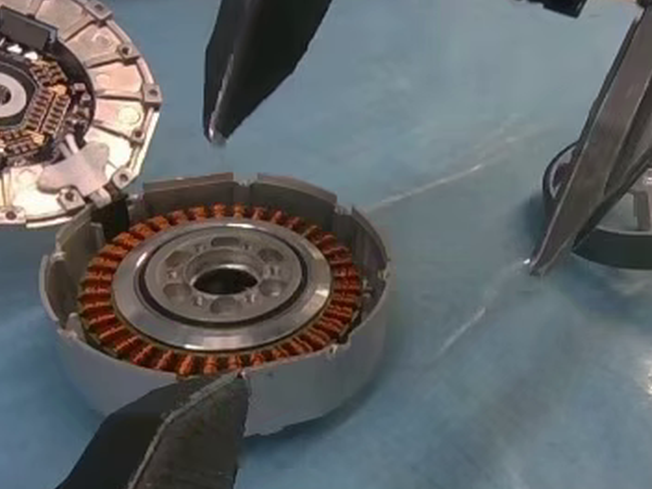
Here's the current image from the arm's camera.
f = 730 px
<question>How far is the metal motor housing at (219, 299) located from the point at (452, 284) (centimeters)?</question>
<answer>About 10 centimeters</answer>
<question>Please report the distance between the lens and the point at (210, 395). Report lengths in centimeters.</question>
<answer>About 9 centimeters</answer>
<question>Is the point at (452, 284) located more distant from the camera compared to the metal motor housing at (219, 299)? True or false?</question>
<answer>True</answer>
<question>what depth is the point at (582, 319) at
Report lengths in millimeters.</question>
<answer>About 248 millimeters</answer>
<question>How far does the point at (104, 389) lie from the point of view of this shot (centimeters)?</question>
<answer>About 18 centimeters</answer>
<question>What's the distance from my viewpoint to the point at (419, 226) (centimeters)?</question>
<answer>About 29 centimeters</answer>
